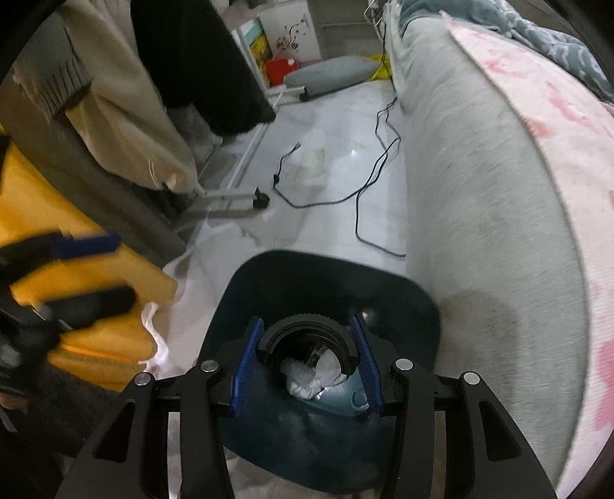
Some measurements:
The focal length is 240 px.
Find the depth of point column 425, row 180. Use mm. Tell me briefly.
Close to 268 millimeters.
Need to know the nearer one: point column 378, row 361 or point column 213, row 131. Answer in a sentence.
Point column 378, row 361 is the nearer one.
Tell me how far into the scene point column 111, row 183 sits, measured from the camera. Use mm. Answer in a sentence.
Point column 111, row 183 sits about 355 millimeters away.
Can you tell how far point column 358, row 233 is from the camera, in mm? Answer in a sentence.
I'd estimate 561 millimeters.
i need the depth for point column 281, row 323
Use mm. Tell me briefly.
109 millimeters, roughly.
Tell me how far into the scene point column 304, row 78 sits, measured from the camera. Use mm. Answer in a sentence.
The camera is 875 millimeters from point column 304, row 78.
